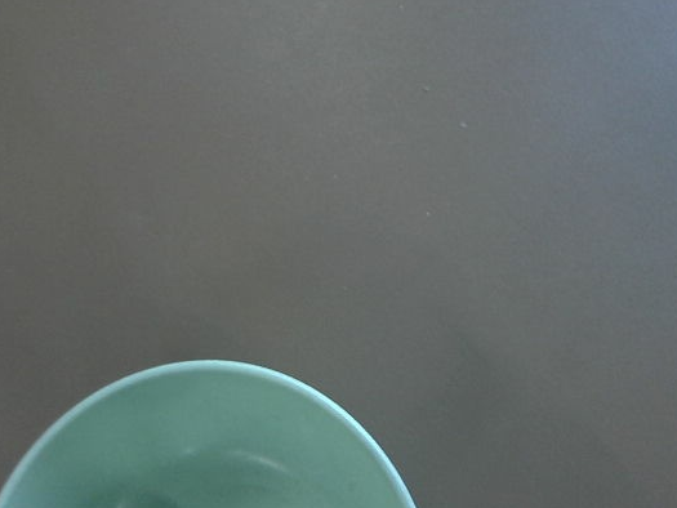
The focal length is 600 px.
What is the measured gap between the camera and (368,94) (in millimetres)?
270

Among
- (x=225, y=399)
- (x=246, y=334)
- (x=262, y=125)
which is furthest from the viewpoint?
(x=262, y=125)

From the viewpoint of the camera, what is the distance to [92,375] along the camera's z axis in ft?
0.813

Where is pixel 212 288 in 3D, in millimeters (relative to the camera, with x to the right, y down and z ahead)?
(-53, 14, 253)

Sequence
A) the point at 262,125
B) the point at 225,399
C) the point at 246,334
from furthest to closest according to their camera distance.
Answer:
the point at 262,125 → the point at 246,334 → the point at 225,399

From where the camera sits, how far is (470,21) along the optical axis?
27.4 centimetres

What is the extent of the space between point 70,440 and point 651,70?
0.879ft

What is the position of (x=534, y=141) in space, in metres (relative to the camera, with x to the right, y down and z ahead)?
(0.084, -0.048, 0.254)

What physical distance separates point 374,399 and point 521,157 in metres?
0.118

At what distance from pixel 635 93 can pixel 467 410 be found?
0.153 metres

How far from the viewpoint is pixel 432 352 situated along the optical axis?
234 millimetres

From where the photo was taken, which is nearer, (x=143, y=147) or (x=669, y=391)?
(x=669, y=391)

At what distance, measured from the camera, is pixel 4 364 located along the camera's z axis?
25.4 cm

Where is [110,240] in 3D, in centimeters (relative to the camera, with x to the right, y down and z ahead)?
(-10.1, -0.6, 26.4)

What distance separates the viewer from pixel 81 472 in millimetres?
192

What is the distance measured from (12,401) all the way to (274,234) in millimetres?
128

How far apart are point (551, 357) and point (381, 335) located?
6.6 centimetres

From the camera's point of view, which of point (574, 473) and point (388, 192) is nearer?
point (574, 473)

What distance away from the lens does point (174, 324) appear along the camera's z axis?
0.821 feet

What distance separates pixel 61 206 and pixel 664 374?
26.1cm

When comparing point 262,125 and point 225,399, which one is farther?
point 262,125

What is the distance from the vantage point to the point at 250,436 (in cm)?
21.1

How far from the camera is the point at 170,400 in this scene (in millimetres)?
197
